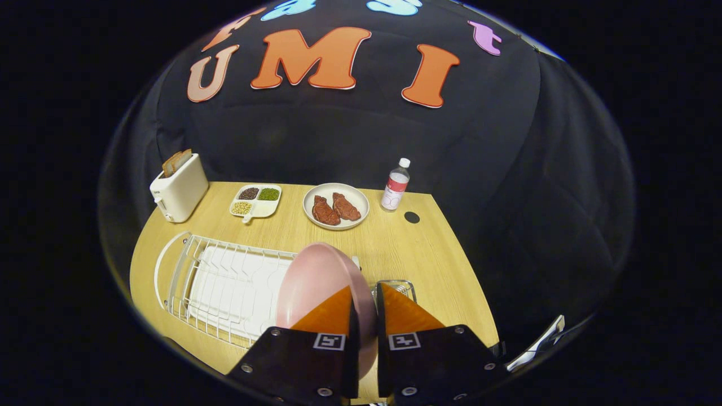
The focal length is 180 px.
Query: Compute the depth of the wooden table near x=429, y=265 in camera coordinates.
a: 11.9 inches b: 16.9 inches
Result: b
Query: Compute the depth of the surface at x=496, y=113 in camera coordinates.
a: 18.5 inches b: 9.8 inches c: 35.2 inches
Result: a
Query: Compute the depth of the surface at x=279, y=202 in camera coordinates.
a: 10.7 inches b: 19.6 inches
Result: b
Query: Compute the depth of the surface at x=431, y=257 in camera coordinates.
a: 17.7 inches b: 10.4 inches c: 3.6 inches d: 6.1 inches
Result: a
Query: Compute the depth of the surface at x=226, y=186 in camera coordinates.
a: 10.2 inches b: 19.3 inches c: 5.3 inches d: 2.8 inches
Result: b
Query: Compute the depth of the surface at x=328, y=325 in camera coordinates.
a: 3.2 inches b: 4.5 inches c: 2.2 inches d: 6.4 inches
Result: a
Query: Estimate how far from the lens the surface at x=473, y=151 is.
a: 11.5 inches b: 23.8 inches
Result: b
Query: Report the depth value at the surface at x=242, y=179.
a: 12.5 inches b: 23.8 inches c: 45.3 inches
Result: b
